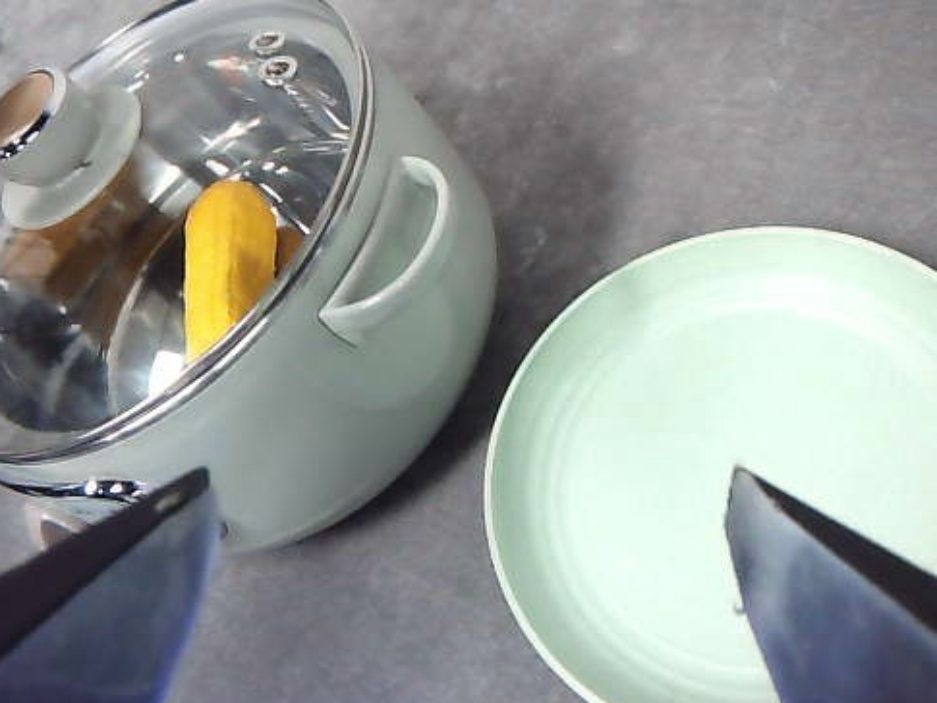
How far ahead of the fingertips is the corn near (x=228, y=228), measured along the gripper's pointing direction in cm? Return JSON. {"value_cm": 29.6}
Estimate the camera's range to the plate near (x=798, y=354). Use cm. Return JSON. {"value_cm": 34.9}
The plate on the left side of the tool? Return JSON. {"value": false}
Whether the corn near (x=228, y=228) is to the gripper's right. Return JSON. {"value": false}
